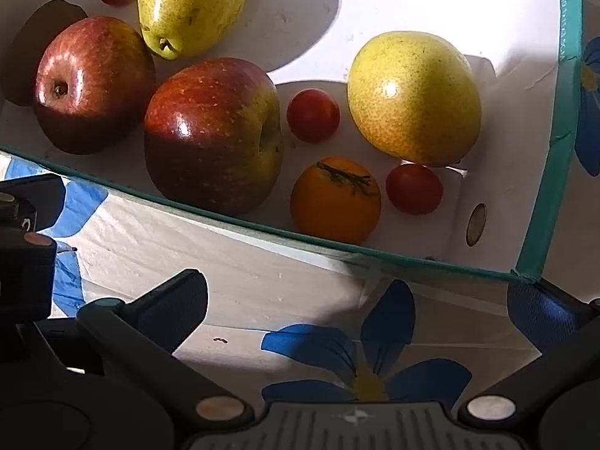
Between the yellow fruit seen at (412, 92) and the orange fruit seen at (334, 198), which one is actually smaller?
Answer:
orange fruit
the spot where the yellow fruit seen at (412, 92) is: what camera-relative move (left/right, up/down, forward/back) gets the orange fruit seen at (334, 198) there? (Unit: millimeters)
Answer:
right: 33, then up: 45, then back: 4
